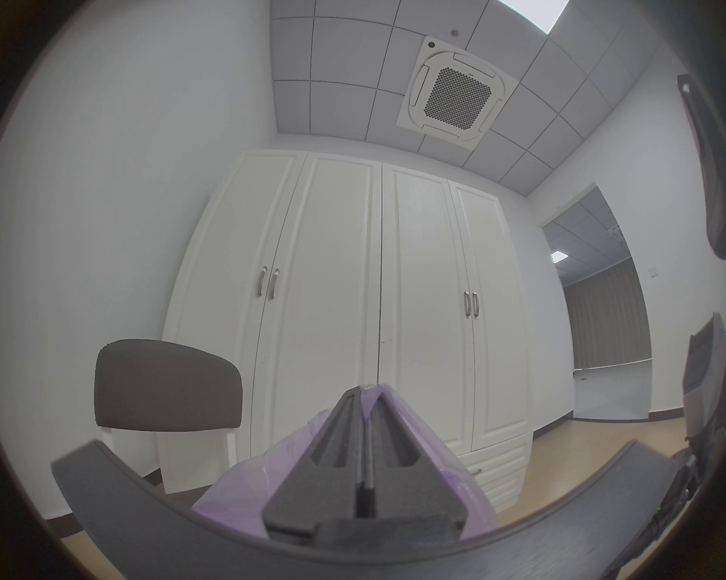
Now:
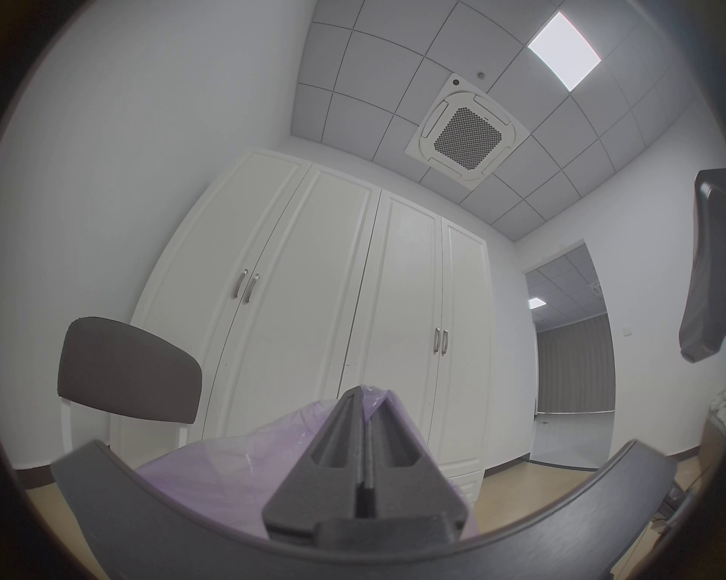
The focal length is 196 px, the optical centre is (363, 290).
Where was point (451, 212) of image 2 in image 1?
[456, 176]
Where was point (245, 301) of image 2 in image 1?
[270, 298]
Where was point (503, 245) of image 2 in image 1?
[515, 201]
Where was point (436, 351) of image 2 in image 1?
[468, 315]
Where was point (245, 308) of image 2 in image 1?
[271, 305]
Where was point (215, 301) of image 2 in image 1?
[241, 304]
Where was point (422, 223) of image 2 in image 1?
[430, 190]
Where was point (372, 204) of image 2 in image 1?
[376, 180]
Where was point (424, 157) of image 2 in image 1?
[416, 125]
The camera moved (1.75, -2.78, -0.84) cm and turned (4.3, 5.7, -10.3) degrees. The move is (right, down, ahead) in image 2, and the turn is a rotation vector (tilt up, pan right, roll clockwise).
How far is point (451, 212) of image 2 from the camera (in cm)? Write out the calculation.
Match in image 1: (456, 176)
Lens distortion: too large to triangulate
Estimated depth ~ 217.3 cm
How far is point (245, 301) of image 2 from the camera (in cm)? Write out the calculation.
Match in image 1: (270, 298)
Lens distortion: too large to triangulate
Estimated depth ~ 60.0 cm
